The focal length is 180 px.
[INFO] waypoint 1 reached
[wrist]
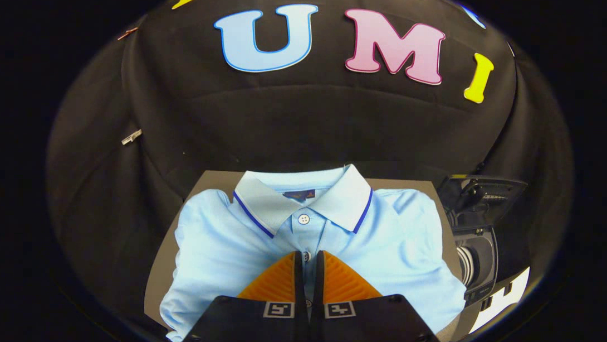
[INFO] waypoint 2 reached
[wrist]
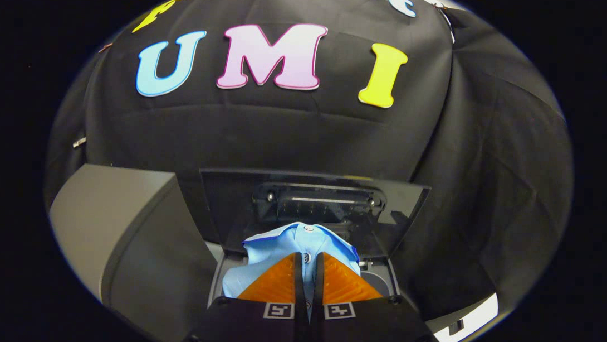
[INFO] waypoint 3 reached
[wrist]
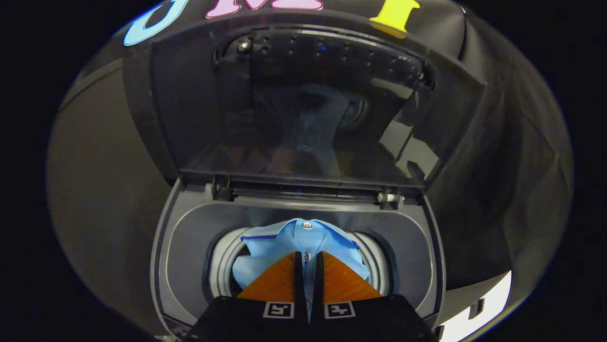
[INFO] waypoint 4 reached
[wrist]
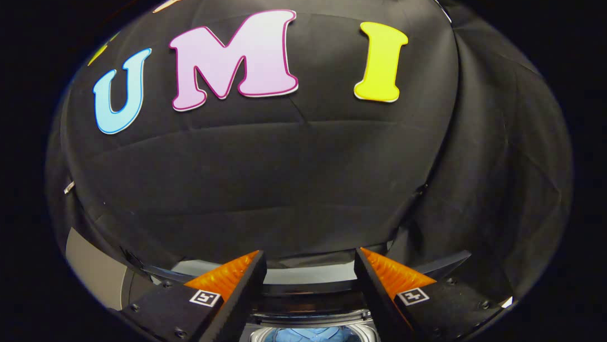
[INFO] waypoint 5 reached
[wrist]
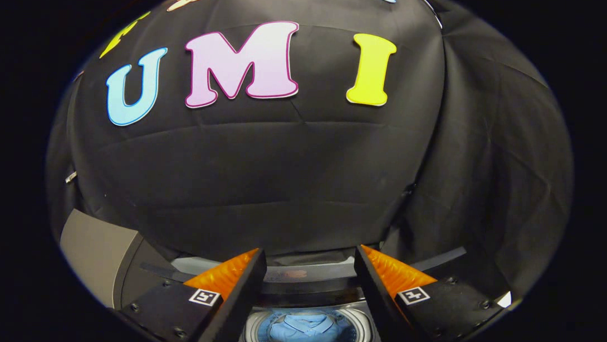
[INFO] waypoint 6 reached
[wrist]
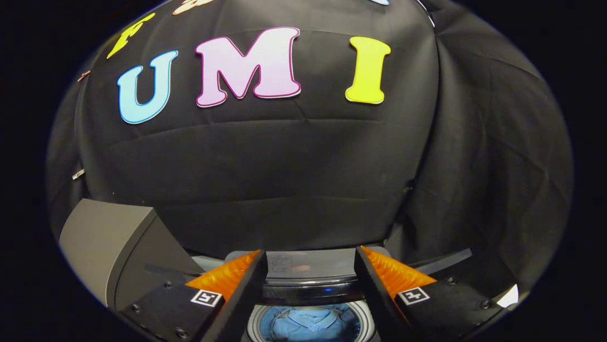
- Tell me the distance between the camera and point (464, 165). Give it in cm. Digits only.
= 48.7
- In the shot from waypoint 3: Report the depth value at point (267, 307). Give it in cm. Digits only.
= 5.8
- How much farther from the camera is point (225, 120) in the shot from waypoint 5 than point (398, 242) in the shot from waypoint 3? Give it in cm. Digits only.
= 29.6
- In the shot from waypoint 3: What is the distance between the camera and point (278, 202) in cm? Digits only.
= 21.6
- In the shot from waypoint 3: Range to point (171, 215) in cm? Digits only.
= 18.0
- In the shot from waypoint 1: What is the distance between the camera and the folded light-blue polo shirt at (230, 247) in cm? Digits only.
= 14.7
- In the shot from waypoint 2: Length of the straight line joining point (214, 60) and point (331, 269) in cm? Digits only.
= 72.6
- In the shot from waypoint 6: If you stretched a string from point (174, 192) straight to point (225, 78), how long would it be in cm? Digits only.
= 55.7
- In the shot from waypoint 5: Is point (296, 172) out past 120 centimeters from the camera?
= no
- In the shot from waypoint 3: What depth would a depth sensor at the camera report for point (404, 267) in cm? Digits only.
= 18.5
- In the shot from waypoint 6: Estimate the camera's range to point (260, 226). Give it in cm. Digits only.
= 77.3
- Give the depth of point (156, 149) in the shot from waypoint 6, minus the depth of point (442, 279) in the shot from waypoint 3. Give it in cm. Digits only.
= 42.1
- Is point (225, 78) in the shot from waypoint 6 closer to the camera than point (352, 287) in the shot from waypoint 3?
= no
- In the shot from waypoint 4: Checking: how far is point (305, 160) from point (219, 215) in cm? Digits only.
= 39.1
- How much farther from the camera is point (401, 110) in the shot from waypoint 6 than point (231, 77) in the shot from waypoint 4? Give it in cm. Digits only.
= 20.0
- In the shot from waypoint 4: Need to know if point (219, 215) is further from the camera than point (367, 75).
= yes
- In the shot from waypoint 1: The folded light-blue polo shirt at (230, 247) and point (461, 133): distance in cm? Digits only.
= 95.6
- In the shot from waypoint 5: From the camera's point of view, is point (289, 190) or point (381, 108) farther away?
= point (289, 190)
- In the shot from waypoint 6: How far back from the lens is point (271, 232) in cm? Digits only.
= 79.5
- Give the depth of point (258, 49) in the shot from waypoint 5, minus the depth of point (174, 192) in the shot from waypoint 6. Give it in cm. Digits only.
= -23.1
